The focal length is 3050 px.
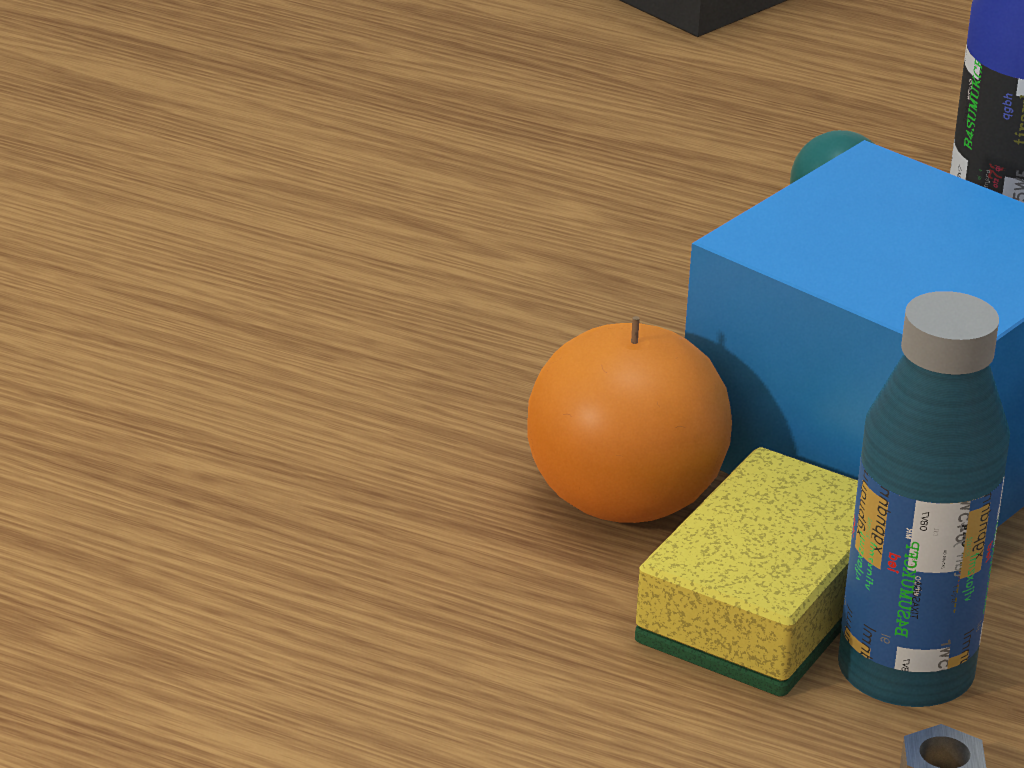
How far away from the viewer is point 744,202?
1.33 meters

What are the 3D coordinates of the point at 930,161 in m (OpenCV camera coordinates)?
(0.188, -0.100, 1.365)

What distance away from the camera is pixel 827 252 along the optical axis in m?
1.11

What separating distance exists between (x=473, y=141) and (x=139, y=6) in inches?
8.16

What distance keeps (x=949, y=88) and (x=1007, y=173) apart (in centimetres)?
19.9

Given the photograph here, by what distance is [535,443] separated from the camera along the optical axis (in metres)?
1.10

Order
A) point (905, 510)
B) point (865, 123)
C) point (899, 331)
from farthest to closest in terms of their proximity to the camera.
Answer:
point (865, 123)
point (899, 331)
point (905, 510)

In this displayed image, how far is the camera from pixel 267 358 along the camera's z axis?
47.48 inches

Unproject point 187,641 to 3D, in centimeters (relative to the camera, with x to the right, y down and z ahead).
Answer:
(-11.2, 8.9, 105.0)

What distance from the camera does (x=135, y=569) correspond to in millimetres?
1084

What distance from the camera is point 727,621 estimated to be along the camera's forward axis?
103.0cm

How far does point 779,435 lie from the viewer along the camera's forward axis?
1.12 meters

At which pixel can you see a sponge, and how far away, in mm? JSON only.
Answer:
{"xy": [754, 574], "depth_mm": 1038}

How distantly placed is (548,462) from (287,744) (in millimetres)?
155

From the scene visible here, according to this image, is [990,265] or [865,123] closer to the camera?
[990,265]

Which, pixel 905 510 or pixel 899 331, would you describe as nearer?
pixel 905 510

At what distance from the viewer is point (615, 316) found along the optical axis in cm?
124.2

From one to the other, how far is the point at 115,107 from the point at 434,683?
44.2cm
